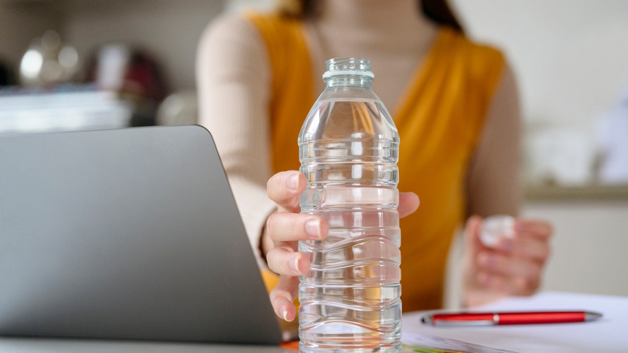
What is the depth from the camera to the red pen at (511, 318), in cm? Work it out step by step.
Opposite edges: (421, 320), (601, 317)
Physical size across the view ≈ 18.9 cm
Apparent size = √((601 − 421)² + (320 − 317)²) = 180 px
Focal length ≈ 560 px
Distance from the camera = focal length × physical size ÷ apparent size = 560 × 18.9 ÷ 180 = 58.8 cm
